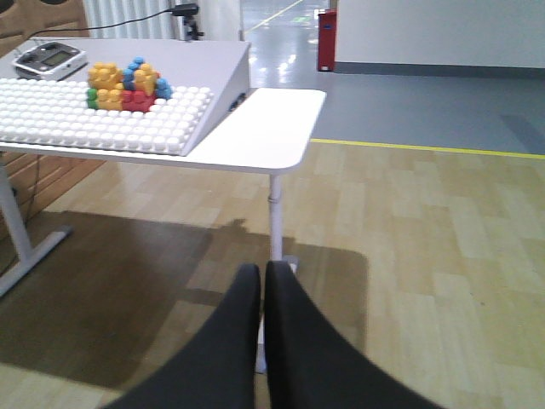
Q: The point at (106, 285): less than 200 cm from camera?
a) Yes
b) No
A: a)
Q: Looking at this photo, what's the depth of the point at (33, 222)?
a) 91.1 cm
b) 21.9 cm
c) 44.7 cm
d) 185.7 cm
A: d)
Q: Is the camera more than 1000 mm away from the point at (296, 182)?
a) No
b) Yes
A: b)
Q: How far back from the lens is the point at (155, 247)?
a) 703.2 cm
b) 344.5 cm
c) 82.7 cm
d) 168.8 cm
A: d)
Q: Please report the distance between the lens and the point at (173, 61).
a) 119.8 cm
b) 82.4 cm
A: a)
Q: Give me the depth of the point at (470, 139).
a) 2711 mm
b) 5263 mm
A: a)
